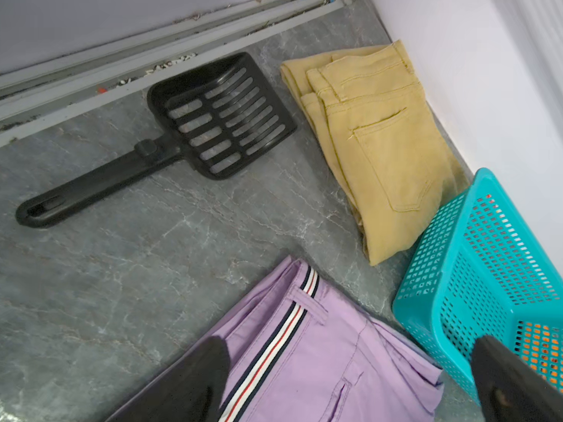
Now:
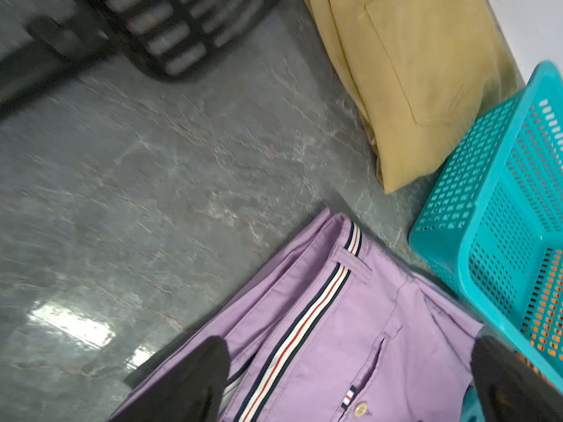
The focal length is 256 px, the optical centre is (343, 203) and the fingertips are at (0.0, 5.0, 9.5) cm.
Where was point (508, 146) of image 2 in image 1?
[462, 227]
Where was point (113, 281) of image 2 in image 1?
[142, 337]
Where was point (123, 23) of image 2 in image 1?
[187, 139]
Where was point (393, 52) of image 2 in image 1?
[374, 160]
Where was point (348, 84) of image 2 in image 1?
[341, 181]
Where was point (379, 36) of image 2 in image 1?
[363, 150]
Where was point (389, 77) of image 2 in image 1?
[371, 177]
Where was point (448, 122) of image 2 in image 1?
[417, 209]
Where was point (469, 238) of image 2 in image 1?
[438, 300]
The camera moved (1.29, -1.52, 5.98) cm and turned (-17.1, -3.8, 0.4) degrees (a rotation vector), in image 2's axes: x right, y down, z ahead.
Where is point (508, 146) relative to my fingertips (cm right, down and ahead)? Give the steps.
Same point in image 1: (462, 227)
Lens distortion: small
With the camera's turn undone = (462, 227) rotated by (17.1, 3.8, -0.4) degrees = (486, 148)
Disparity in x = 486 - 508 = -22 px
Pixels from centre = 486 - 343 = 143 px
Depth = (focal length * move right - pixels from centre * move ahead) / disparity = (256 * 1.29 - 143 * 5.98) / (-22) = (330.24 - 855.14) / (-22) = -524.9 / (-22) = 23.9 cm
Right of the camera: about 15.4 cm
Down from the camera: about -5.0 cm
Offset = (right, down, depth) - fingertips = (15.4, -5.0, 23.9) - (0.0, 5.0, 9.5) = (15.4, -10.0, 14.4) cm
Would closing now pinch that exact spot? no
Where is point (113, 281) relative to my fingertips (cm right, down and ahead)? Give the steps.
Same point in image 1: (142, 337)
Lens distortion: small
With the camera's turn undone = (142, 337) rotated by (17.1, 3.8, -0.4) degrees = (186, 248)
Disparity in x = 186 - 113 = 73 px
Pixels from centre = 186 - 343 = -157 px
Depth = (focal length * move right - pixels from centre * move ahead) / disparity = (256 * 1.29 - (-157) * 5.98) / 73 = (330.24 - (-938.86)) / 73 = 1269.1 / 73 = 17.4 cm
Right of the camera: about -15.7 cm
Down from the camera: about 4.9 cm
Offset = (right, down, depth) - fingertips = (-15.7, 4.9, 17.4) - (0.0, 5.0, 9.5) = (-15.7, -0.1, 7.9) cm
Would closing now pinch that exact spot? no
